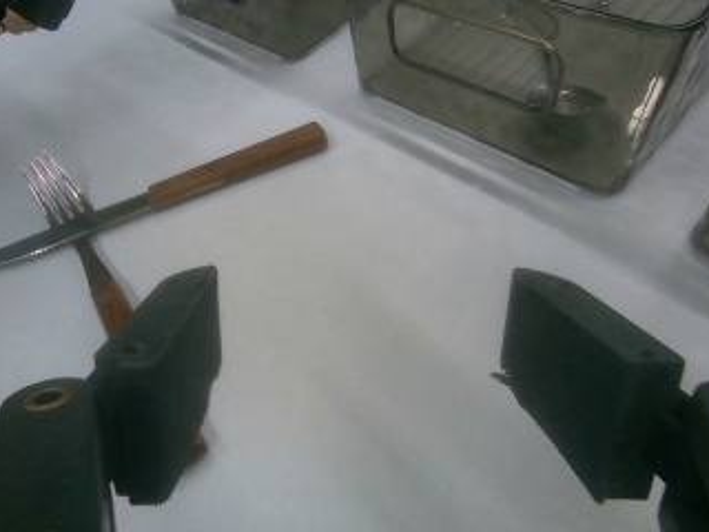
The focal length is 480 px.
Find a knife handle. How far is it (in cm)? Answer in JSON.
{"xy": [300, 142], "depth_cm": 25.0}
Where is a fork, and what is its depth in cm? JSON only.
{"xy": [63, 202], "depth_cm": 27.1}
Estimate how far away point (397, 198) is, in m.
0.229
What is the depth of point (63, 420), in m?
0.061
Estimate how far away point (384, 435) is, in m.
0.169
